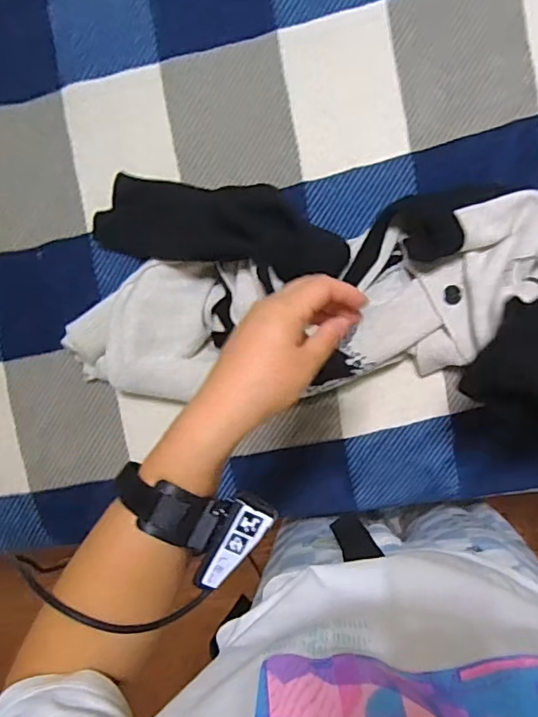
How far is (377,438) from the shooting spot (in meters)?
0.685

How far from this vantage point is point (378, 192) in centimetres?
69.6

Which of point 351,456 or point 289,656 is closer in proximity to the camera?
point 289,656

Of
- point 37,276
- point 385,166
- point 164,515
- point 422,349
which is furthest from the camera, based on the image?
point 37,276

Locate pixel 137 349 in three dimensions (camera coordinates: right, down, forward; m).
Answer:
(-0.156, -0.006, 0.677)

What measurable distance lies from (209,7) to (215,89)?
0.098 metres

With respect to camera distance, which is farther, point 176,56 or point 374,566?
point 176,56

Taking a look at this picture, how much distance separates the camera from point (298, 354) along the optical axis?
36.6cm

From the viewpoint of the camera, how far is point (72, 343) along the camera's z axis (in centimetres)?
71.3

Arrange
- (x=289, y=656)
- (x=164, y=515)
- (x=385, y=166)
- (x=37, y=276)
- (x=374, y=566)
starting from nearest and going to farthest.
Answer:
(x=289, y=656), (x=164, y=515), (x=374, y=566), (x=385, y=166), (x=37, y=276)

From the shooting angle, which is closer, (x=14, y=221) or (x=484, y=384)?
(x=484, y=384)

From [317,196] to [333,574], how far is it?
0.480 meters

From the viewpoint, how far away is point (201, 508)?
0.363 m

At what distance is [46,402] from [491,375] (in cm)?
58.1

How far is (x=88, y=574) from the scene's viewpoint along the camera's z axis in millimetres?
351

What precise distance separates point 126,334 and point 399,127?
16.19 inches

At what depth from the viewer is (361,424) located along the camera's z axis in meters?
0.692

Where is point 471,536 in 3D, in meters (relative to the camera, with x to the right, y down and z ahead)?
(0.234, 0.208, 0.610)

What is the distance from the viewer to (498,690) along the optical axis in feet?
0.835

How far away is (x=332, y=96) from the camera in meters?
0.718

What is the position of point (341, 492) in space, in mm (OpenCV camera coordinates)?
(98, 181, 717)

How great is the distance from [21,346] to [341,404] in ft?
1.463

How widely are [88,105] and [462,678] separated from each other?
2.494 ft
